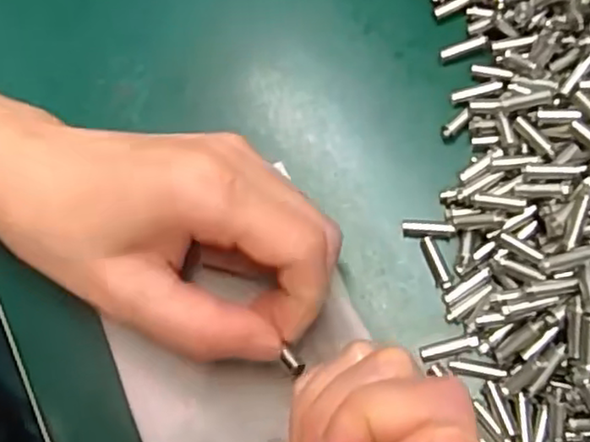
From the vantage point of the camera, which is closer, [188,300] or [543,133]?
[188,300]

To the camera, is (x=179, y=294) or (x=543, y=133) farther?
(x=543, y=133)

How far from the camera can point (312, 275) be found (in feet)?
0.66

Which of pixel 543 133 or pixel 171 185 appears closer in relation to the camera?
pixel 171 185

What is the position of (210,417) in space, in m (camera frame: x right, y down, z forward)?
(-0.030, 0.072, 0.245)

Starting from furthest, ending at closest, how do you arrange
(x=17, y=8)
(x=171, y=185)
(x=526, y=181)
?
(x=17, y=8) > (x=526, y=181) > (x=171, y=185)

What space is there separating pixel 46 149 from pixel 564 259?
0.566ft

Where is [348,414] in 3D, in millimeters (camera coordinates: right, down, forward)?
(12, 44, 148)

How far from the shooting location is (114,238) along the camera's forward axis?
0.20 m

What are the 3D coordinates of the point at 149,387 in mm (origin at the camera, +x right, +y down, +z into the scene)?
(-52, 61, 249)

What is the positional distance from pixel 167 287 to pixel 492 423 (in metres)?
0.12

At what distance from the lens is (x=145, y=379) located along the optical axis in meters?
0.25

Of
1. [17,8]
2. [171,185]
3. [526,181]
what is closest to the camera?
[171,185]

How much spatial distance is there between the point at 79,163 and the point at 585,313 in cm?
16.8

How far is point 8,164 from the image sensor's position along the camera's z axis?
0.22m

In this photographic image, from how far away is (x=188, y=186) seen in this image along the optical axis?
0.638 ft

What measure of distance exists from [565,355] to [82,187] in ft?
0.54

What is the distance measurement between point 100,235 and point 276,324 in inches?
2.33

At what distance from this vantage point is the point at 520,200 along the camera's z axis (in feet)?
0.76

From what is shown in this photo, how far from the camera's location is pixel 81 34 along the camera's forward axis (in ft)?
1.44

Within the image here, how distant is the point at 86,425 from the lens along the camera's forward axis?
251mm

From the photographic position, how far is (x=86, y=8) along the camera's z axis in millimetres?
434

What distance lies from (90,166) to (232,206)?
0.05 m
